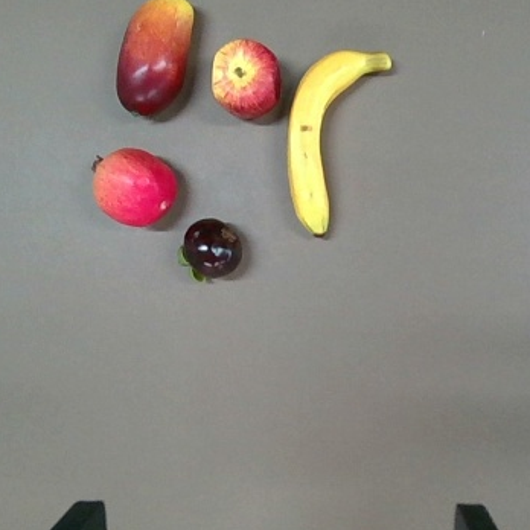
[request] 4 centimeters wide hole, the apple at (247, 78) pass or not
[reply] No
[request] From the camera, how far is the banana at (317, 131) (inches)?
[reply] Somewhere near 23.2 inches.
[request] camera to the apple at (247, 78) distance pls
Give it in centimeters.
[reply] Maybe 55.7 centimeters.
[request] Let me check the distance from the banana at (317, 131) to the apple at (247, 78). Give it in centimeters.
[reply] About 8.4 centimeters, straight-line.
